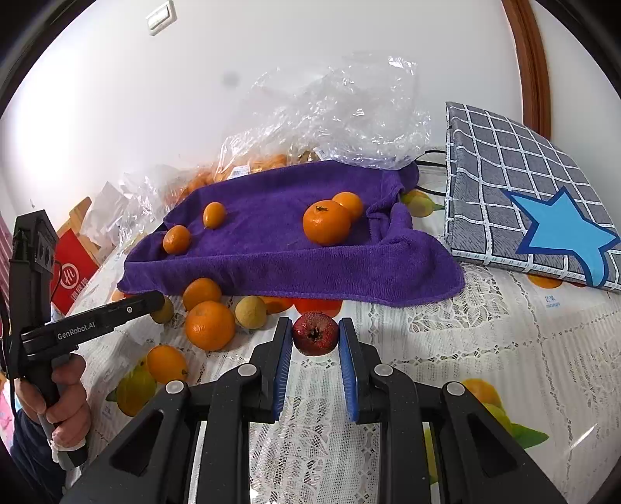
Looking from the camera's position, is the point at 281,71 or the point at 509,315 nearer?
the point at 509,315

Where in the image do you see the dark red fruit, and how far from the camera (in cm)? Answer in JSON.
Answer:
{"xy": [315, 333], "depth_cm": 11.4}

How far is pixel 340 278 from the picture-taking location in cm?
17.0

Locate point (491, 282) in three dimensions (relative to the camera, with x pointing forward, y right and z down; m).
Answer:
(0.148, 0.137, 0.014)

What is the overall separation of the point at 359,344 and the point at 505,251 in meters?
0.143

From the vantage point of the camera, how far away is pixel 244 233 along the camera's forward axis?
279 mm

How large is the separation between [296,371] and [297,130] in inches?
15.87

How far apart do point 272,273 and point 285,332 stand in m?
0.085

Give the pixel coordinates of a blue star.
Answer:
(543, 209)

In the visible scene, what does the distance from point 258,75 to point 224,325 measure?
1.633 ft

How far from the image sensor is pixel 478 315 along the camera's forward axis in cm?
13.4

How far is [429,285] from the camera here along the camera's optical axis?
0.153m

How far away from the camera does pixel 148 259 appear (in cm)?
27.0

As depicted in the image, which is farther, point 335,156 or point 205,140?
point 205,140

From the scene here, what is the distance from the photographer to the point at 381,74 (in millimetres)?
223

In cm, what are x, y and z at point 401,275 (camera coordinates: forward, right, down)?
(15.2, 5.7, 0.8)

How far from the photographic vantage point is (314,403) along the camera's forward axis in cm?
12.3

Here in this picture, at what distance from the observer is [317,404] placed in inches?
4.82

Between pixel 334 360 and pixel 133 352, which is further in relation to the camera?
pixel 133 352
